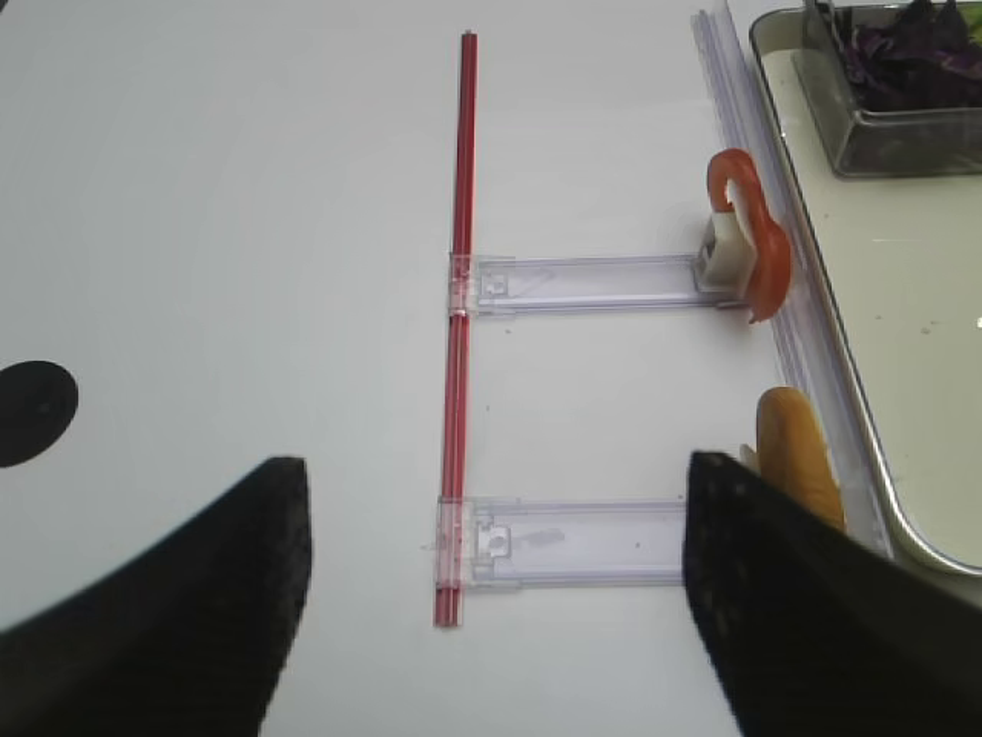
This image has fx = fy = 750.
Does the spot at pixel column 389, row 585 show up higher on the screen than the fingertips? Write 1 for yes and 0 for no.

0

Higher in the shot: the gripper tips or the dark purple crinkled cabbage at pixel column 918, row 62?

the dark purple crinkled cabbage at pixel column 918, row 62

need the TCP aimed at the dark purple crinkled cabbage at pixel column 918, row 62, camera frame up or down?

up

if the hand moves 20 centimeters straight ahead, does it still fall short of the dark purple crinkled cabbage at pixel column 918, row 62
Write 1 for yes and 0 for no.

1

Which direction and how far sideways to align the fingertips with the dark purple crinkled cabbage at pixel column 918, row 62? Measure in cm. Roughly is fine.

25 to the right

